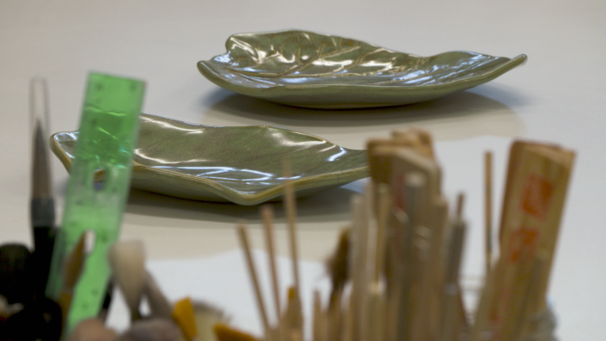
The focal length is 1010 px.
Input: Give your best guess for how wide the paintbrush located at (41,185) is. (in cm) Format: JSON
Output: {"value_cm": 1.0}
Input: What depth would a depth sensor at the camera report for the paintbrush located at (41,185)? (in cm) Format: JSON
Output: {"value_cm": 51.4}
